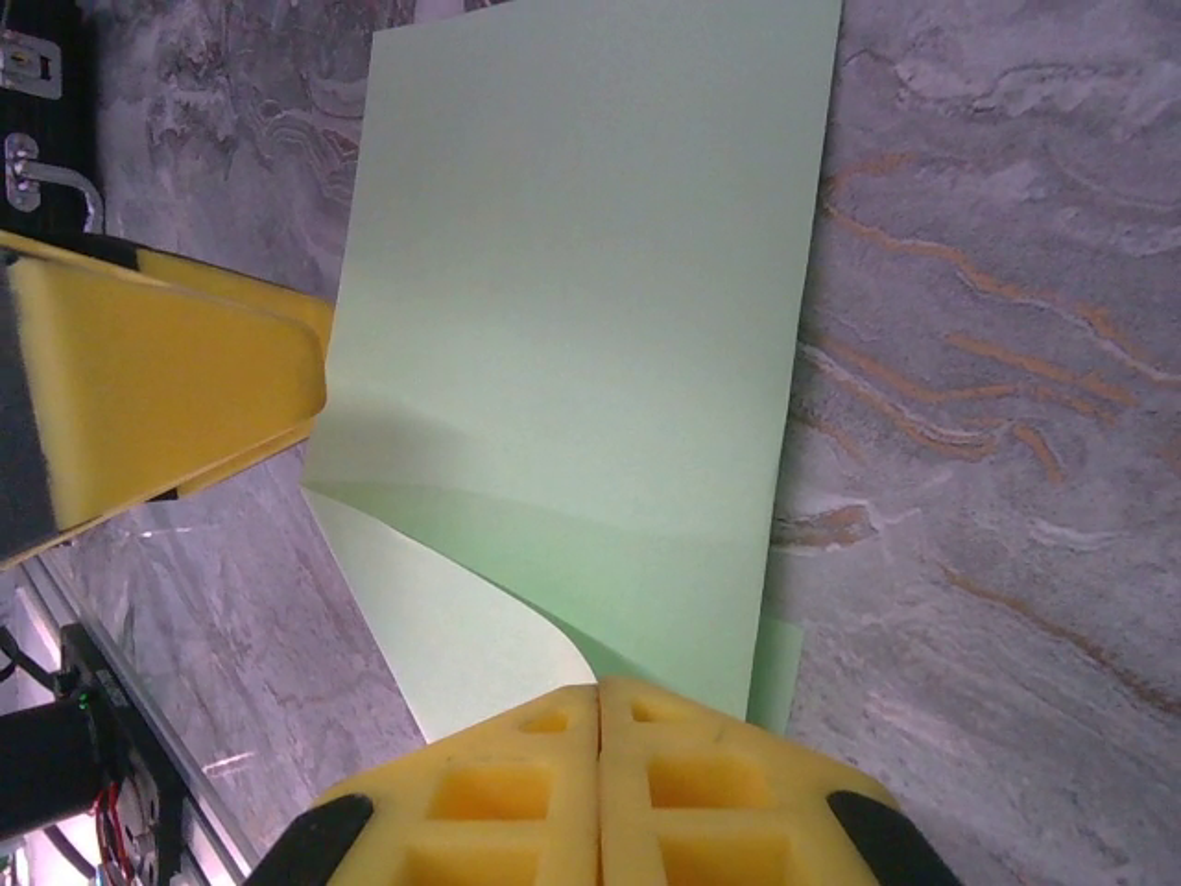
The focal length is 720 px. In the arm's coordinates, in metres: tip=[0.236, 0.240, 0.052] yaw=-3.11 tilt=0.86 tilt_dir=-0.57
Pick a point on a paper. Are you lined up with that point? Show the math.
Paper: at (591, 333)
Spot straight below the gripper: (745, 657)
Offset right in the picture ≈ -0.029 m
Offset up in the picture ≈ 0.057 m
Picture right, in the arm's axes = (cos(yaw), sin(yaw)) = (cos(-3.11), sin(-3.11)) = (-1.000, -0.032)
Picture up, in the arm's axes = (-sin(yaw), cos(yaw)) = (0.032, -1.000)
Move = offset right · picture right + offset up · picture up = -0.029 · (-1.000, -0.032) + 0.057 · (0.032, -1.000) = (0.031, -0.056) m
Goal = tip + move = (0.236, 0.240) + (0.031, -0.056) = (0.267, 0.184) m
Length of the move = √(0.031² + (-0.056)²) = 0.064 m
Lined up (within 0.02 m)? 0.064 ≥ 0.02, so no
